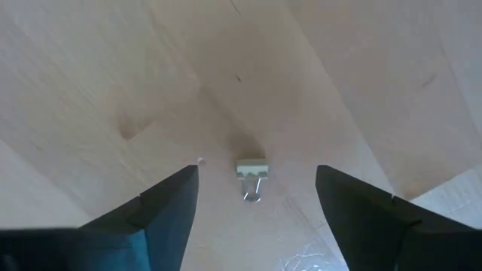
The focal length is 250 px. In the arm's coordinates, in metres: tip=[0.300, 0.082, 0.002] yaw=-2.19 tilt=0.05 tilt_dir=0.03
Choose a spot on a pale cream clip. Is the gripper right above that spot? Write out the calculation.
Pale cream clip: at (251, 168)
Spot straight below the gripper: (262, 166)
Gap right in the picture ≈ -0.006 m
Gap up in the picture ≈ 0.000 m
Picture right, in the arm's axes = (cos(yaw), sin(yaw)) = (cos(-2.19), sin(-2.19)) = (-0.580, -0.814)
Picture up, in the arm's axes = (-sin(yaw), cos(yaw)) = (0.814, -0.580)
Move = gap right × picture right + gap up × picture up = -0.006 × (-0.580, -0.814) + 0.000 × (0.814, -0.580) = (0.003, 0.005) m
Goal = tip + move = (0.300, 0.082) + (0.003, 0.005) = (0.303, 0.087) m
Distance to move = √(0.003² + 0.005²) = 0.006 m
Lined up (within 0.02 m)? 0.006 < 0.02, so yes
